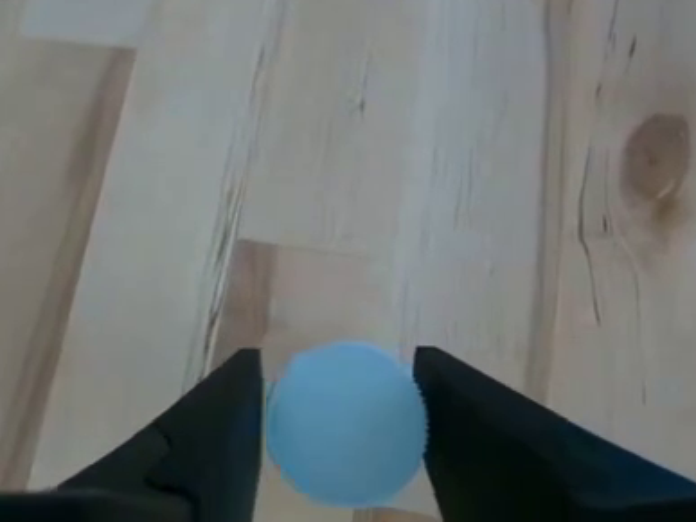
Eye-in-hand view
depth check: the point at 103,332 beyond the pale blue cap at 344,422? Yes
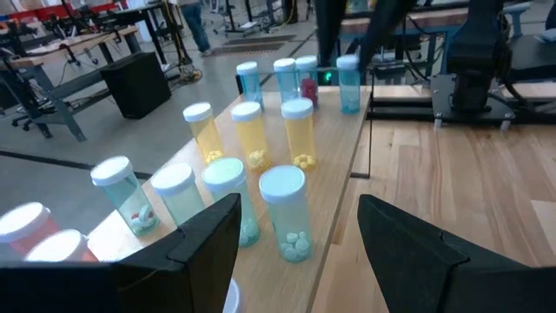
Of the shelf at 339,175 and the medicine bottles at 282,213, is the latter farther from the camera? No
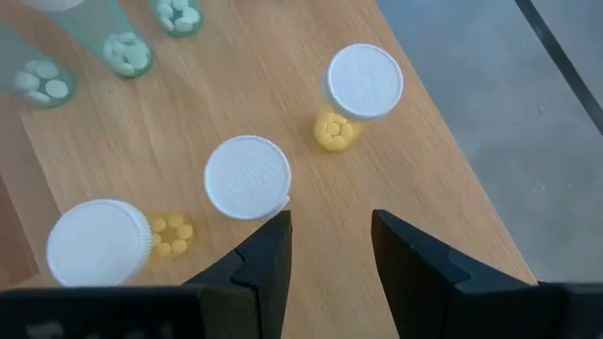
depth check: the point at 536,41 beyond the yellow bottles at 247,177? Yes
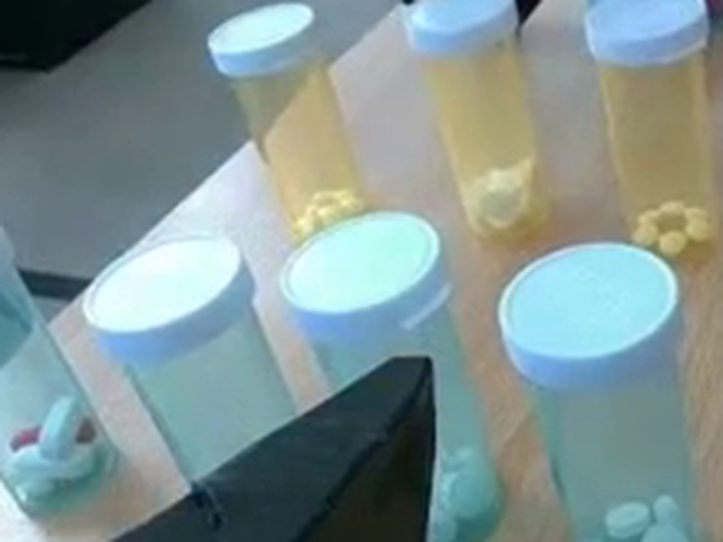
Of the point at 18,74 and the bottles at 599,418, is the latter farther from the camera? No
